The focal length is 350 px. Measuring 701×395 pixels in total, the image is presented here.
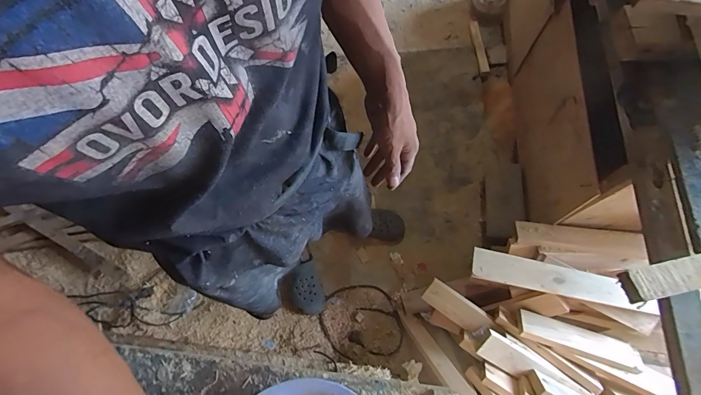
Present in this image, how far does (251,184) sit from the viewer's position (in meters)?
0.32

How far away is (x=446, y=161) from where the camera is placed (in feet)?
4.71

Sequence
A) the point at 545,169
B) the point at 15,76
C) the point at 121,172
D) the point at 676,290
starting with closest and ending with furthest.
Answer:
the point at 15,76, the point at 121,172, the point at 676,290, the point at 545,169

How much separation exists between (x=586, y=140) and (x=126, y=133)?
39.61 inches

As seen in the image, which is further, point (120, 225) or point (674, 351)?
point (674, 351)

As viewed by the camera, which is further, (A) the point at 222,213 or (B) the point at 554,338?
(B) the point at 554,338

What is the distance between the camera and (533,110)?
4.093 ft

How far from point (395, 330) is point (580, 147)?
2.578 feet

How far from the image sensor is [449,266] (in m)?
1.25

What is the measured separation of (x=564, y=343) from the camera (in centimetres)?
99.1

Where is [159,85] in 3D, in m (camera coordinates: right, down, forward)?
(-0.098, -0.057, 0.182)

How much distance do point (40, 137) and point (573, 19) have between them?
4.139 feet

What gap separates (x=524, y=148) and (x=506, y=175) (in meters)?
0.12

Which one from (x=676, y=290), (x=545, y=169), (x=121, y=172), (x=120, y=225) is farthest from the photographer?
(x=545, y=169)

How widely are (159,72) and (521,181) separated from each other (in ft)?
4.43

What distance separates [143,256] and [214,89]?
1426 mm

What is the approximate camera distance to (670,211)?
570mm

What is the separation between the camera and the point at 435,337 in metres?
1.10

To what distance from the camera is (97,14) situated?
0.14 metres

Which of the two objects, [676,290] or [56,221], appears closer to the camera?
[676,290]

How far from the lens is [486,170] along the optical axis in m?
1.38

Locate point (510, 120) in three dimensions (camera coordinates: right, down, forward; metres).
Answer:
(0.625, -0.300, 1.387)

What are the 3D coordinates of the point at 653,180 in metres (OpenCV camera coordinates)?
(0.509, -0.029, 0.596)
